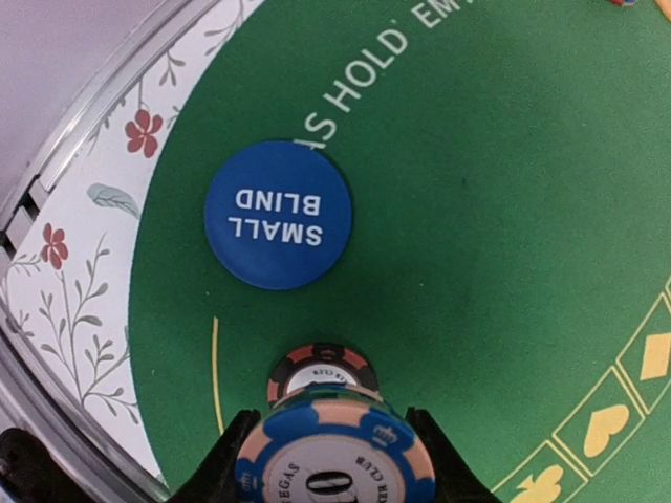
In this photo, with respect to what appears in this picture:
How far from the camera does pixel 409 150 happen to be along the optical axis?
0.381 ft

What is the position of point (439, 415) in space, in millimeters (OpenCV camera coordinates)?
(41, 65, 123)

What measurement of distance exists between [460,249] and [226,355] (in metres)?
0.091

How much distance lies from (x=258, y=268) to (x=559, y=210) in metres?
0.113

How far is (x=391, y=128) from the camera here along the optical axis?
115 millimetres

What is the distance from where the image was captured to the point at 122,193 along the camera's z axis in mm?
118

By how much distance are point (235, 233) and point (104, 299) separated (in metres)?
0.065

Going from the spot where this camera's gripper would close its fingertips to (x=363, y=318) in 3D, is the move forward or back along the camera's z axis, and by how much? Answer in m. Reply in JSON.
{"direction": "forward", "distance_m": 0.026}

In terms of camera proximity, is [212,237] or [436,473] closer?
[436,473]

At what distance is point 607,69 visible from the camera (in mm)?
113

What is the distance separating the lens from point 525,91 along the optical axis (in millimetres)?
114

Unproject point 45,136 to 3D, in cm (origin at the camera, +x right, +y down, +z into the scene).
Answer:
(-17.4, -6.7, 16.2)

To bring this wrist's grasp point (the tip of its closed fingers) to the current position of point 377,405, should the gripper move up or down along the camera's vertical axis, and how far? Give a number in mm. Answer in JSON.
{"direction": "up", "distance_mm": 20}

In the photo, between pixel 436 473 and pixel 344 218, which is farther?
pixel 344 218

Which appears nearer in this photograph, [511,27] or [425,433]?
[425,433]

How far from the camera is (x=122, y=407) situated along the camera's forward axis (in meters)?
0.124

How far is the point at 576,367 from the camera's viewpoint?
0.122 m

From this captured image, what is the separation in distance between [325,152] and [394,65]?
4.1 cm

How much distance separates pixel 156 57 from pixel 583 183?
17.7cm

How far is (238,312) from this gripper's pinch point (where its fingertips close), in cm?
5.1

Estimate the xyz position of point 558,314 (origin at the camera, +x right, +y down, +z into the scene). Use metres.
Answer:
(0.089, 0.027, 0.120)

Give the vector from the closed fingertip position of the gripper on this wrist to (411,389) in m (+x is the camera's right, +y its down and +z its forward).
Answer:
(0.029, 0.000, 0.028)

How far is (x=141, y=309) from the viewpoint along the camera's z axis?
0.391 ft

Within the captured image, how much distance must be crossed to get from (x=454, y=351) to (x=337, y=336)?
4.3cm

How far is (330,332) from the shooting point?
0.394 ft
